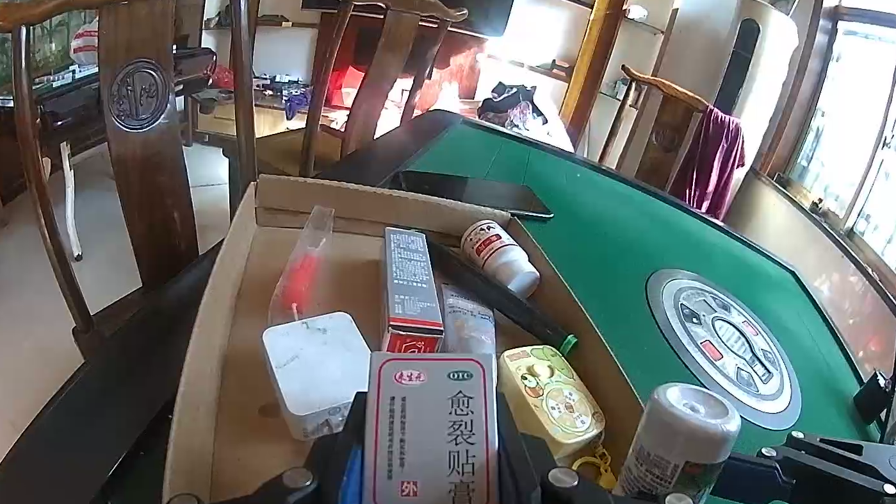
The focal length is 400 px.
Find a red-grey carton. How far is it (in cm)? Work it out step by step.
Location: (411, 288)
Opposite edges: (385, 290), (437, 291)
Apparent span = √((437 - 385)² + (291 - 290)²) = 52 px
Physical span ≈ 2.9 cm
Depth = focal length · physical span / apparent span = 400 · 2.9 / 52 = 22.3 cm
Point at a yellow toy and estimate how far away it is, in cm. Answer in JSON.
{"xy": [553, 401], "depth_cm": 18.9}
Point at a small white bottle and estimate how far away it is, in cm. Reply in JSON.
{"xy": [500, 256], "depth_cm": 26.5}
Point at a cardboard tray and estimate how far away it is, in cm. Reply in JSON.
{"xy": [209, 378], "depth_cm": 15.4}
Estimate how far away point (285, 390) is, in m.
0.151
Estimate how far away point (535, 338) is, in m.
0.247
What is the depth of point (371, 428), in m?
0.095
